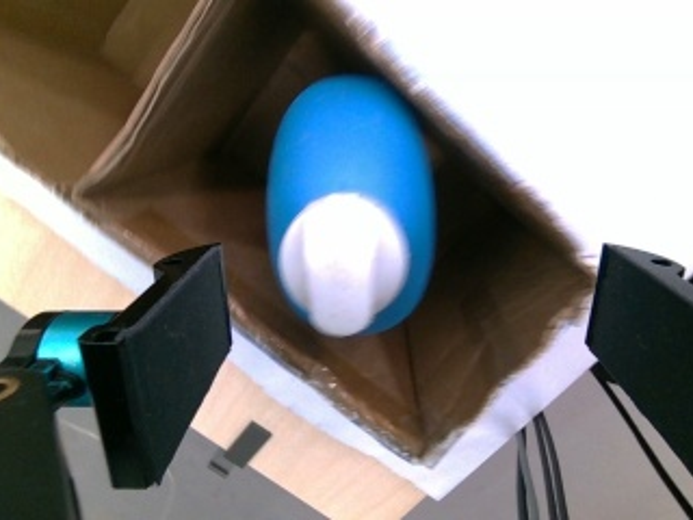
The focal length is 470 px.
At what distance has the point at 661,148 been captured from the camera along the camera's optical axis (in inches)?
11.45

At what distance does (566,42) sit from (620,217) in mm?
119

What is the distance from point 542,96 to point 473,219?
8.7 centimetres

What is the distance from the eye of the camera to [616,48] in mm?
276

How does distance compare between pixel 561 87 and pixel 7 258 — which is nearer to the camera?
pixel 561 87

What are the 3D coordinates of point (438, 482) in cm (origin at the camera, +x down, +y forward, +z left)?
(18.1, 37.8, -7.5)

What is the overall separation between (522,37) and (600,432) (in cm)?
107.4

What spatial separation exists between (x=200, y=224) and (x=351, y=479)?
28.2cm

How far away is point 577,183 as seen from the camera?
0.301m

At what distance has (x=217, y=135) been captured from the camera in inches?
10.61

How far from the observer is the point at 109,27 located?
0.954ft

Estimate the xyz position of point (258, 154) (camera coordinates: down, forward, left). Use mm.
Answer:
(-68, 306, 56)

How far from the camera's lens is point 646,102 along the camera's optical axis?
0.930 feet

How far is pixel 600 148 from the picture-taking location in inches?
11.54

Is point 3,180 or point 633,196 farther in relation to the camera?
point 3,180

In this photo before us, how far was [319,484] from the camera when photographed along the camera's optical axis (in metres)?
0.398

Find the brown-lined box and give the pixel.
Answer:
(473, 326)

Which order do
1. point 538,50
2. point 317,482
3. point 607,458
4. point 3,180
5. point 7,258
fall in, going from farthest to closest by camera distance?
point 607,458 → point 317,482 → point 7,258 → point 3,180 → point 538,50
